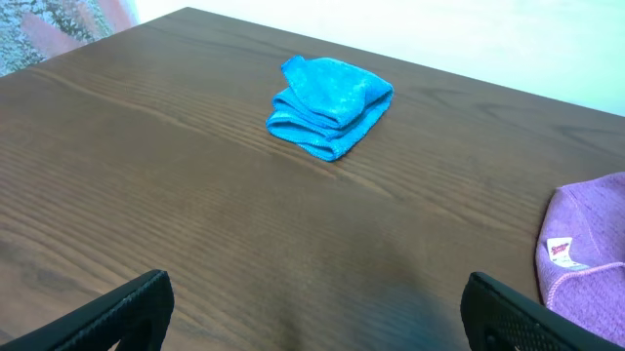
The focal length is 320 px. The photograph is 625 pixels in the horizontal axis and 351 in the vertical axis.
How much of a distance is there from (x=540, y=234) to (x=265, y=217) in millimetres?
260

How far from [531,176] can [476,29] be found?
27.6 cm

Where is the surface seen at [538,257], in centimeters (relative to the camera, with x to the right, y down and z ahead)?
(19.9, 7.3, 27.9)

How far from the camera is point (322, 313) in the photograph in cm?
23.2

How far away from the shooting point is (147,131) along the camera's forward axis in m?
0.365

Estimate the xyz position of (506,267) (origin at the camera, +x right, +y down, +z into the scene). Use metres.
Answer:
(0.168, 0.080, 0.275)

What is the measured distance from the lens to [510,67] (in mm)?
522

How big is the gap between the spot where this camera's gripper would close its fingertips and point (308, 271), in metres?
0.165

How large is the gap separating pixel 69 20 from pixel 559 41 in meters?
0.870

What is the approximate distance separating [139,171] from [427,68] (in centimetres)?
48.6

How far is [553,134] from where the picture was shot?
44.2 cm

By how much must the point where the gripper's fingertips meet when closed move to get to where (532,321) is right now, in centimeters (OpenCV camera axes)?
(4.7, -0.3, -2.9)

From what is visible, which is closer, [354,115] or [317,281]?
[317,281]

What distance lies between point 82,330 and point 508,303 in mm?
92

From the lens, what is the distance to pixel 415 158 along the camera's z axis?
37.3cm

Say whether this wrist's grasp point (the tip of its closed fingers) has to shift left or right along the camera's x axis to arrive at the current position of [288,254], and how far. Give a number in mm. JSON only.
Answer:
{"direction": "left", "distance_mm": 21}

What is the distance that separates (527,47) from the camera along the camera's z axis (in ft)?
1.626

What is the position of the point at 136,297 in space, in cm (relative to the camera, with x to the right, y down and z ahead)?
(-4.4, 3.0, 7.7)

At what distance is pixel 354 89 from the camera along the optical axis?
39.3cm

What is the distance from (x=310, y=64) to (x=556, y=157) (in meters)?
0.335

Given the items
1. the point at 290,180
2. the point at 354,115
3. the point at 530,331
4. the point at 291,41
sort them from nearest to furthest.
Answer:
1. the point at 530,331
2. the point at 290,180
3. the point at 354,115
4. the point at 291,41

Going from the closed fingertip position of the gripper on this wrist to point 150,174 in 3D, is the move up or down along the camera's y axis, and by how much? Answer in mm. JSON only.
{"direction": "up", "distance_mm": 36}

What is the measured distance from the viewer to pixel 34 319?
21.0 cm

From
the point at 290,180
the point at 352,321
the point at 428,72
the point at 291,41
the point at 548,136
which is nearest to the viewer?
the point at 352,321

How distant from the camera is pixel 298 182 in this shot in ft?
1.072

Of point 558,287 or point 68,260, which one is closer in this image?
point 68,260

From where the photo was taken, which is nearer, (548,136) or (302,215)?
(302,215)
